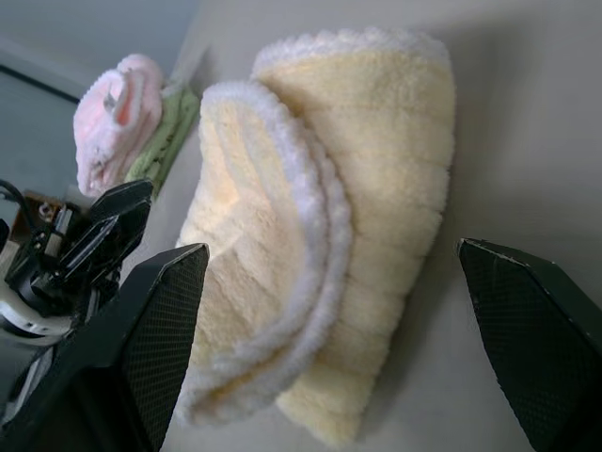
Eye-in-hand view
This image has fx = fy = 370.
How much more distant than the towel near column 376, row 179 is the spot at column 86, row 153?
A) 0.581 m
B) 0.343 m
B)
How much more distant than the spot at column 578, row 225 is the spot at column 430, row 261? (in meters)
0.023 m
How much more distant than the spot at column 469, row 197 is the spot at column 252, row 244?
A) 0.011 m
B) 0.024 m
B)
